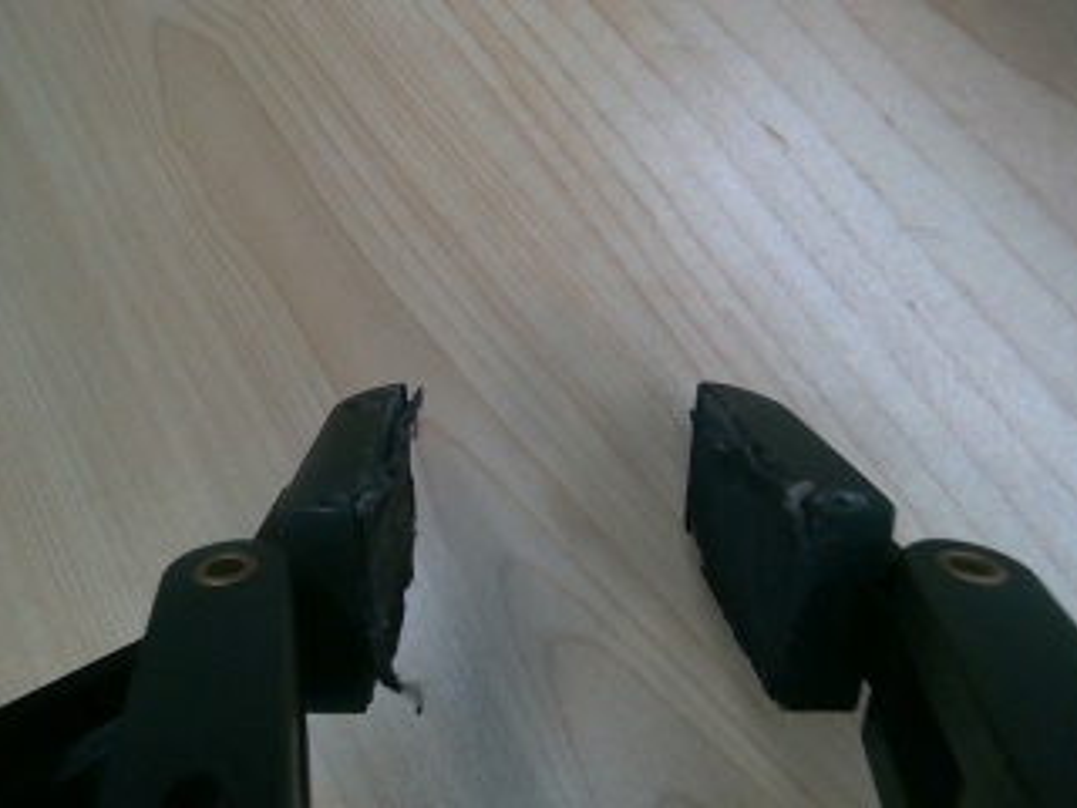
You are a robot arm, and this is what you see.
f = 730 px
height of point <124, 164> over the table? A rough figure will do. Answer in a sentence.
Its height is 0 cm.
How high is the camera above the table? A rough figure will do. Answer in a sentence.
It's 12 cm up.
